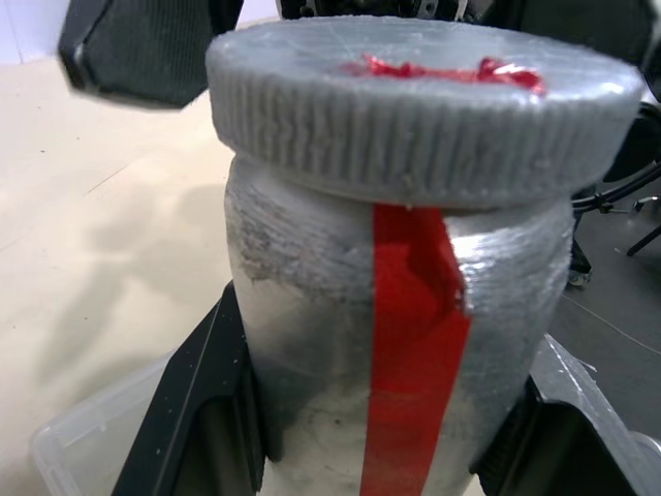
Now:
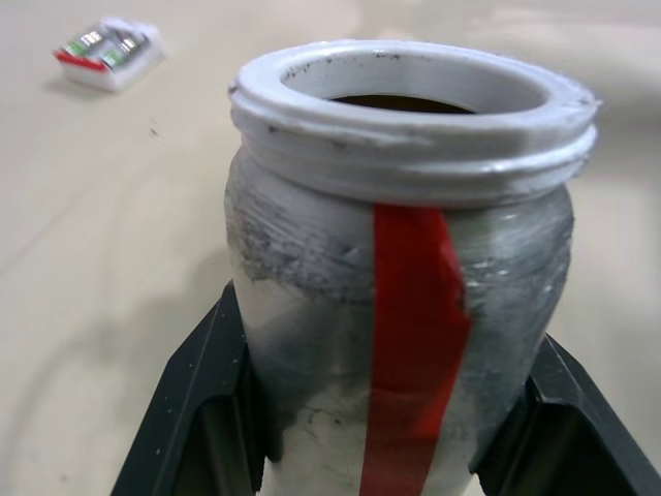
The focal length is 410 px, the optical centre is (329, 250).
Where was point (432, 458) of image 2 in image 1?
on the gripper
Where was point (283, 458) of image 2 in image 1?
on the gripper
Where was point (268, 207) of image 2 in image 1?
moved
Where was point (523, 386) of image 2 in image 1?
on the gripper
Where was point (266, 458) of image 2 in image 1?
on the gripper
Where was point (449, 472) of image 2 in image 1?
on the gripper
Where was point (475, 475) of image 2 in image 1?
on the gripper
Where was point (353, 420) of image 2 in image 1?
moved
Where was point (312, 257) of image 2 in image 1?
moved
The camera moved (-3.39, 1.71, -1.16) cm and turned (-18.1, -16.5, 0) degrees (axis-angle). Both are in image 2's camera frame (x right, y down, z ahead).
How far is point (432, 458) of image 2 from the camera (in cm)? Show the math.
Same point in image 1: it moves with the camera, so can't triangulate
Depth ~ 6.1 cm
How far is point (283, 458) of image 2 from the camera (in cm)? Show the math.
Same point in image 1: it moves with the camera, so can't triangulate
Depth ~ 6.8 cm
